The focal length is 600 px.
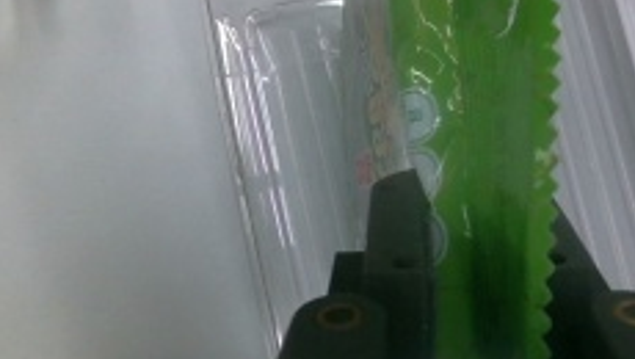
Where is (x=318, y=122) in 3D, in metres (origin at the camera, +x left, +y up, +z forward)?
(-0.001, 0.021, 0.228)

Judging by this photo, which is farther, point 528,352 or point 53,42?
point 53,42

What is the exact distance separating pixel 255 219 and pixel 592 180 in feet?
0.425

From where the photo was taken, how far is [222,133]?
0.753ft

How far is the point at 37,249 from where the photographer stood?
0.227 meters

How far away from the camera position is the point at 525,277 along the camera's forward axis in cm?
7.2

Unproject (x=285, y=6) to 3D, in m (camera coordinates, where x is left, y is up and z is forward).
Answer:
(0.011, 0.066, 0.235)

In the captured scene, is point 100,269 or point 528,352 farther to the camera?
point 100,269

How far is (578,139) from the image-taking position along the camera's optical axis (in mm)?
224

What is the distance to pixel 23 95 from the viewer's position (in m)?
0.235

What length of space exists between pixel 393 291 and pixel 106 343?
17.2 centimetres

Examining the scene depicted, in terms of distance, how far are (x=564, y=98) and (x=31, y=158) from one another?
201 mm

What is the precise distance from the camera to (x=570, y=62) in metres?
0.229

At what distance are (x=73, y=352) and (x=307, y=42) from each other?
0.139m

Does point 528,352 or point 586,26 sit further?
point 586,26

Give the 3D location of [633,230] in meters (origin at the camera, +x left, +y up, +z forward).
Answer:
(-0.122, -0.020, 0.218)

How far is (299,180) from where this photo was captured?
0.740 ft

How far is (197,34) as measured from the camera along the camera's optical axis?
0.235 metres

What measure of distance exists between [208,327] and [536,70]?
0.176m

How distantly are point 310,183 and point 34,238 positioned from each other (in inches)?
3.90

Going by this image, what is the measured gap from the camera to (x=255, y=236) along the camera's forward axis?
22.4 centimetres
